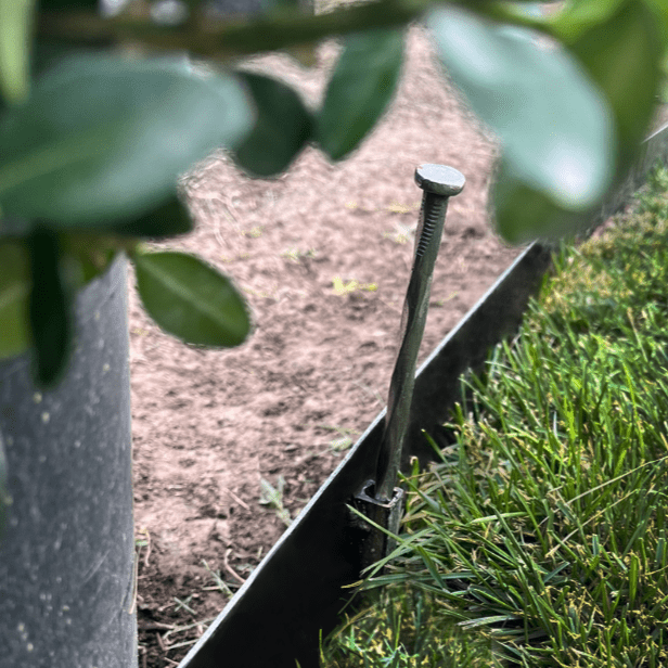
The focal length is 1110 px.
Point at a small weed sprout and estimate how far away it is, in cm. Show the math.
Position in the image: (274, 498)
Edge pixels: (264, 478), (287, 526)
Apparent size = sqrt((287 - 264)^2 + (526 - 478)^2) = 53 px
Real size: about 2.7 cm
Depth = focal length * real size / apparent size = 1110 * 2.7 / 53 = 56.5 cm
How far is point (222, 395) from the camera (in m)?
0.622
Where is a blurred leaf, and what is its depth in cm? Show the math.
Position in the image: (530, 105)
Edge pixels: (446, 8), (604, 190)
Apparent size = sqrt((604 - 446)^2 + (190 - 8)^2) = 241 px
Real size: about 4.3 cm
Depth = focal length * real size / apparent size = 1110 * 4.3 / 241 = 19.8 cm
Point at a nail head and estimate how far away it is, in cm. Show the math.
Position in the image: (439, 179)
Edge pixels: (415, 174), (463, 184)
Apparent size = sqrt((463 - 415)^2 + (184 - 174)^2) = 49 px
Real size: about 1.9 cm
Depth = focal length * real size / apparent size = 1110 * 1.9 / 49 = 43.0 cm
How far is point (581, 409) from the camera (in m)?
0.534
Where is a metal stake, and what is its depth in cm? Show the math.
Position in the image: (402, 376)
Edge pixels: (367, 565), (441, 165)
Apparent size = sqrt((441 - 367)^2 + (565 - 165)^2) = 407 px
Real size: about 17.0 cm
Depth = focal length * real size / apparent size = 1110 * 17.0 / 407 = 46.4 cm
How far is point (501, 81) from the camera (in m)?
0.199
